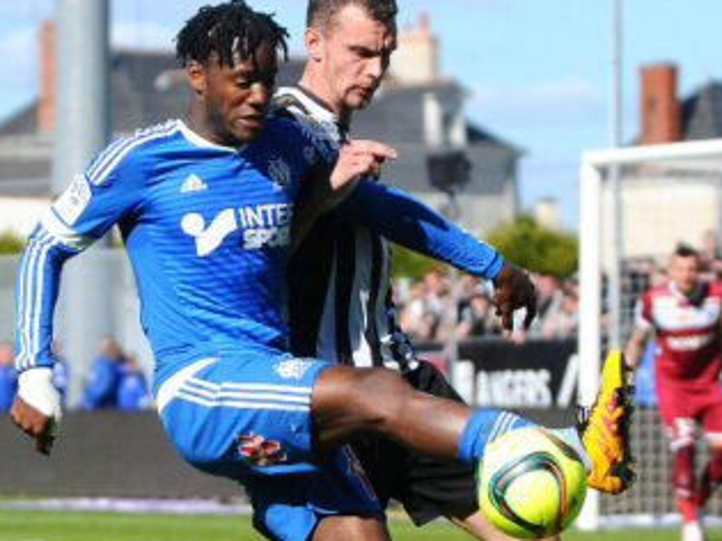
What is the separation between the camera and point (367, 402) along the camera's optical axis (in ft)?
19.1

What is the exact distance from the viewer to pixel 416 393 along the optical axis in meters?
5.84

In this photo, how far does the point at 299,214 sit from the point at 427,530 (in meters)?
11.2

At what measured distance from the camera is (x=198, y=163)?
20.7ft

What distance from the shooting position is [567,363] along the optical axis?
21.8 metres

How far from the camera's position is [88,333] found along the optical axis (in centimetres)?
2727

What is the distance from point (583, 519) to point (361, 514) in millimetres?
11014

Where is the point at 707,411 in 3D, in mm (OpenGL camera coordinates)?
(2391, -974, -15692)

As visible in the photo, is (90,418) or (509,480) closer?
(509,480)

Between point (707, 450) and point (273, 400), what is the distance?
45.1 feet

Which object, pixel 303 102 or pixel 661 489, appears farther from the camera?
pixel 661 489

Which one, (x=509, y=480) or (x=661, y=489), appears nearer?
(x=509, y=480)

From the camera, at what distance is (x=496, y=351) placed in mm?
22819

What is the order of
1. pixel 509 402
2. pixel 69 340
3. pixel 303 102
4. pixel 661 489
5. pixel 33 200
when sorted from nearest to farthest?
pixel 303 102 → pixel 661 489 → pixel 509 402 → pixel 69 340 → pixel 33 200

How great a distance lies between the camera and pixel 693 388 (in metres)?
15.7

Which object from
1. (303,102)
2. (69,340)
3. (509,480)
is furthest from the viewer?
(69,340)

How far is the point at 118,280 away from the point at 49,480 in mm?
4045

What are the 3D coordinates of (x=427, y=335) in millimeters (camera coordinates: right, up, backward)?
(701, -689, -23940)

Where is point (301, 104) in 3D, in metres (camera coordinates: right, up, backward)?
(-0.18, 0.51, -6.99)

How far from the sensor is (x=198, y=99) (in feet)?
20.9

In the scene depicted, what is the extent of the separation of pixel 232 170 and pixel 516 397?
53.5 ft

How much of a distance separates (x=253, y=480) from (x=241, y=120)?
39.2 inches

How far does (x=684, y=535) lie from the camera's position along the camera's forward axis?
50.2 feet
